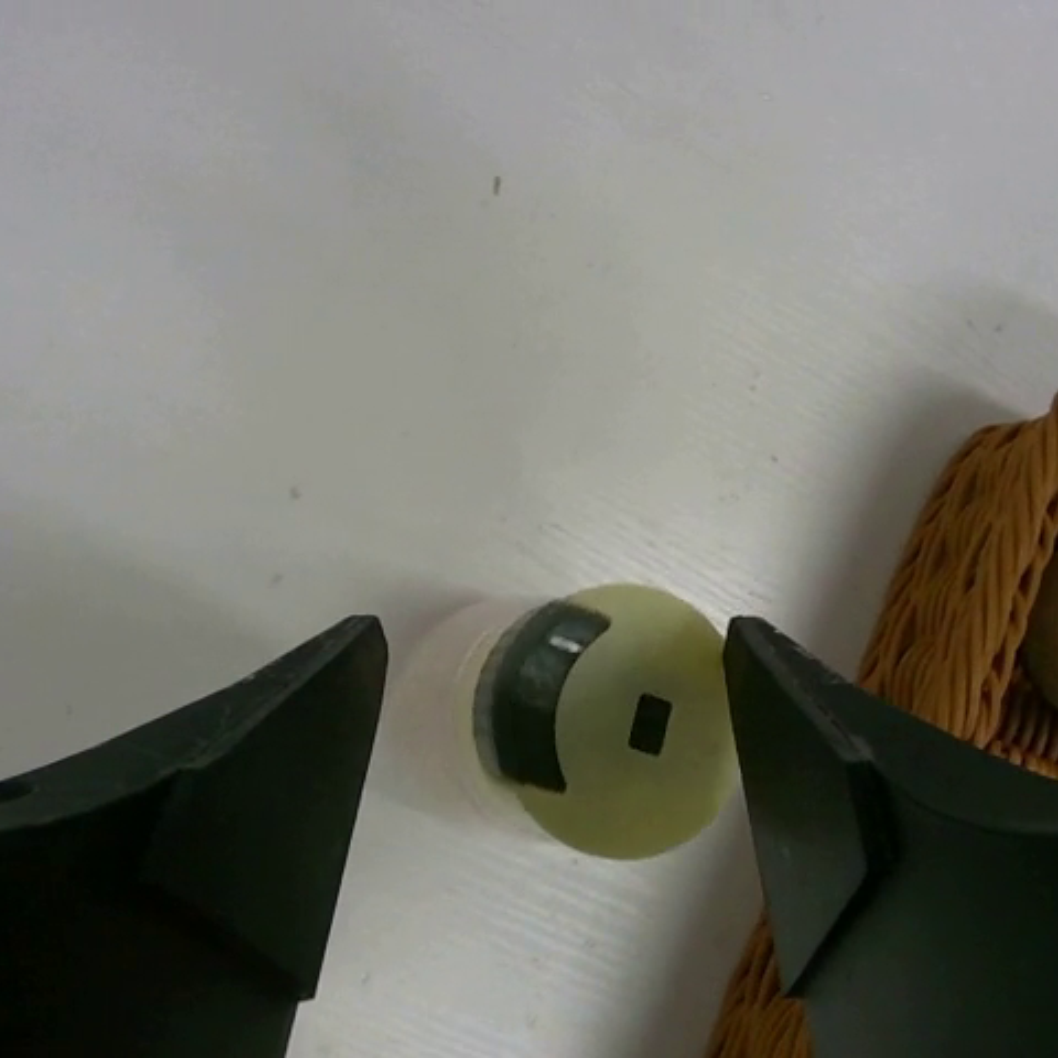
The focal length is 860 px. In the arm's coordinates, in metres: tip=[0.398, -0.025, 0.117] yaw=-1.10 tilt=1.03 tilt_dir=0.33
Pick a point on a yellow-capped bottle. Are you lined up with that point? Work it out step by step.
Yellow-capped bottle: at (627, 728)
Spot straight below the gripper: (550, 636)
Offset right in the image ≈ 0.013 m
Offset up in the image ≈ -0.016 m
Image right, in the arm's axes = (cos(yaw), sin(yaw)) = (cos(-1.10), sin(-1.10)) = (0.454, -0.891)
Image up, in the arm's axes = (-sin(yaw), cos(yaw)) = (0.891, 0.454)
Move = offset right · image right + offset up · image up = 0.013 · (0.454, -0.891) + (-0.016) · (0.891, 0.454) = (-0.008, -0.019) m
New position = tip + move = (0.398, -0.025) + (-0.008, -0.019) = (0.390, -0.044) m
Length of the move = √((-0.008)² + (-0.019)²) = 0.021 m
Lined up (within 0.02 m)? 0.021 ≥ 0.02, so no
